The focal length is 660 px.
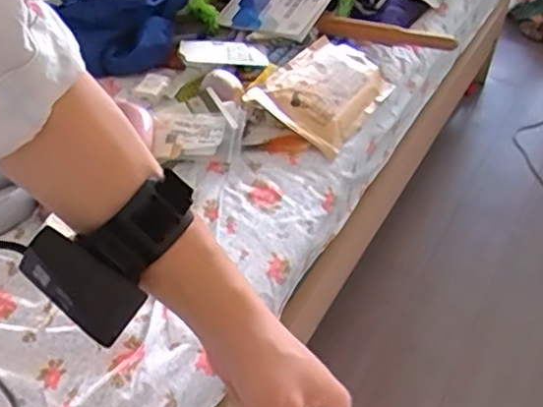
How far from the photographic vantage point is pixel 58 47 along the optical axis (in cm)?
34.9

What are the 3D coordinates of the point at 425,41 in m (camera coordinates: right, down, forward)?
(0.304, -0.319, 1.290)

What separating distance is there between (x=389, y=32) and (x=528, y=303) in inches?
27.25

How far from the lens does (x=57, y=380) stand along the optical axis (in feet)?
2.542

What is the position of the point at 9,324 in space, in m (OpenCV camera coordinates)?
(-0.314, 0.145, 0.812)

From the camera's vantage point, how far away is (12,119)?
0.343 metres

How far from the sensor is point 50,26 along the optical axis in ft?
1.151

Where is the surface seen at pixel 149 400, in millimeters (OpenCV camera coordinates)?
(-137, 221, 763)

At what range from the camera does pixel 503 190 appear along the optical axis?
1.797 m

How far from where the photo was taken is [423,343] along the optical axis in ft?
4.828

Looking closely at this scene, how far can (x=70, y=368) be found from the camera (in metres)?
0.782

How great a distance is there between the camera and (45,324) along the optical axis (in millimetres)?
798

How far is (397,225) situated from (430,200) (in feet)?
0.444

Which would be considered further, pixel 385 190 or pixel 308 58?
pixel 385 190

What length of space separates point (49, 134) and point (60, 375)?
1.598 feet

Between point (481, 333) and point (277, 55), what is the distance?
755 millimetres

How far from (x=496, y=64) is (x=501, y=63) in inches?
0.63

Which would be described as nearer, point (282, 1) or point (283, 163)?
point (283, 163)

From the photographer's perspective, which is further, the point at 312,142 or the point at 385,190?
the point at 385,190

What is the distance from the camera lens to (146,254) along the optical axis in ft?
1.271

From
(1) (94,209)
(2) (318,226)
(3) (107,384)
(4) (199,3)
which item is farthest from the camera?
(4) (199,3)

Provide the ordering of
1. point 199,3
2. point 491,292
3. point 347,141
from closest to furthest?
point 347,141 < point 199,3 < point 491,292

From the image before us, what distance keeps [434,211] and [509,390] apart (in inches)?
20.58
